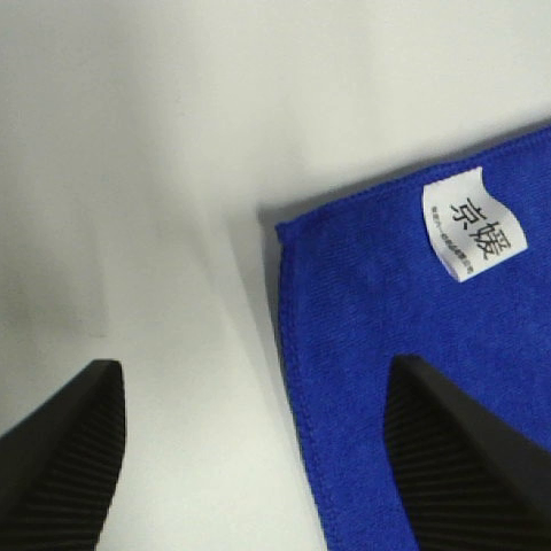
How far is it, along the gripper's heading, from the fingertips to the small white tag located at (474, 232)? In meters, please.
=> 0.063 meters more.
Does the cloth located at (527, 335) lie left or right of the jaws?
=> Should be right.
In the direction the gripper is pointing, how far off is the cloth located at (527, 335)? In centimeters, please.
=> The cloth located at (527, 335) is 7.3 centimeters ahead.
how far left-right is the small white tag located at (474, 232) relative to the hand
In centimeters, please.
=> 6.9 centimeters to the right or so.
